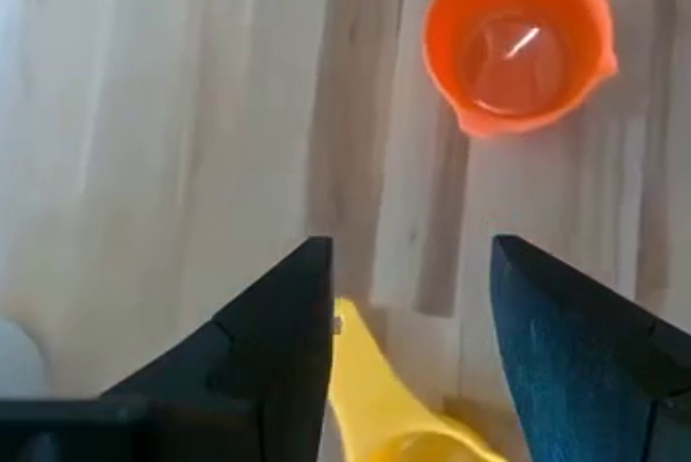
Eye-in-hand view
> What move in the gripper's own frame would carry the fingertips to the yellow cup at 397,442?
right by 0.7 cm, down by 17.8 cm, forward by 14.7 cm
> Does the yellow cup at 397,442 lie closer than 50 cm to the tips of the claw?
yes
